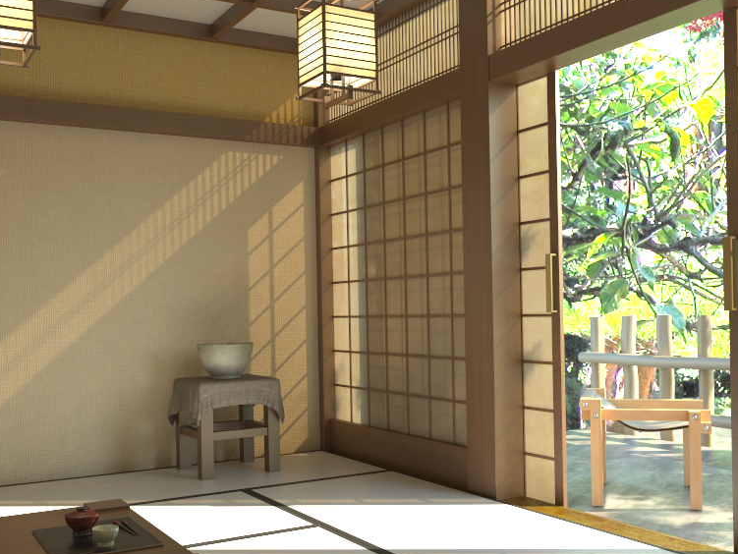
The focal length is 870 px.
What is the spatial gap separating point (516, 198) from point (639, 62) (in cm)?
635

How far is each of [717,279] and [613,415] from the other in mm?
5553

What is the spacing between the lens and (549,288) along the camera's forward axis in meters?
4.43

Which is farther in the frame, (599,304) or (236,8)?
(599,304)

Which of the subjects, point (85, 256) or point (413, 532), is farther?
point (85, 256)

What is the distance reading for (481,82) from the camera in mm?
4710

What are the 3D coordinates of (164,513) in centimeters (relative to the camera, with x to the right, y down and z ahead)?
(-104, 121, 445)

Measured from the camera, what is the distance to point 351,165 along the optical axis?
619 centimetres

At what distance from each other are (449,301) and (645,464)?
6.87 feet

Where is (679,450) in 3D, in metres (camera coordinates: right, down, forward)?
(2.38, 1.33, 6.56)

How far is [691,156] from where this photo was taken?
9.89 meters

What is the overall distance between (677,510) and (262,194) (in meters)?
3.47

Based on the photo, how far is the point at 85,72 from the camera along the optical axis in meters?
5.72

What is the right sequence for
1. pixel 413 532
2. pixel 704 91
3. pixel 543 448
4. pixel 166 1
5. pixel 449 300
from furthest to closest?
pixel 704 91 → pixel 166 1 → pixel 449 300 → pixel 543 448 → pixel 413 532

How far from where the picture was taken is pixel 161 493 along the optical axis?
4939 millimetres

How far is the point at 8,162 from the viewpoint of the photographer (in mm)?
5467

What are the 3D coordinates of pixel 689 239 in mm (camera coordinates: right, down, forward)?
(3672, -434, 9878)

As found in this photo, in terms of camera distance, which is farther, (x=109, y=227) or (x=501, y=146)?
(x=109, y=227)

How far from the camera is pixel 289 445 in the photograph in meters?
6.29

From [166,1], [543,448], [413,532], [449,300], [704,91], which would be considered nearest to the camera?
[413,532]

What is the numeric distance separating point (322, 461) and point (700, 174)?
6.18 metres

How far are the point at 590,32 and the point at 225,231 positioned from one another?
9.97 ft

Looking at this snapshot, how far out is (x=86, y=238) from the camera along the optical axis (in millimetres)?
5672
